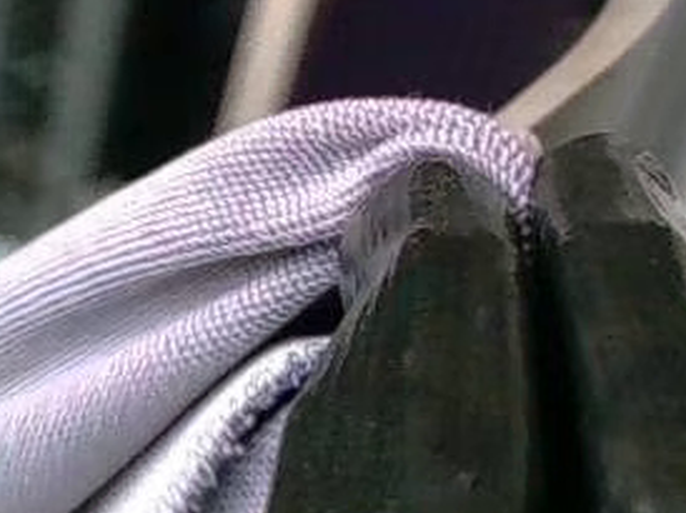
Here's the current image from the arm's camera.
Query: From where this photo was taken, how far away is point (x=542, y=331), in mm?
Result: 72 millimeters
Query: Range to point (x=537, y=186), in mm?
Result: 86 millimeters
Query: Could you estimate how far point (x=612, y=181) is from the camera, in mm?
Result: 80 millimeters
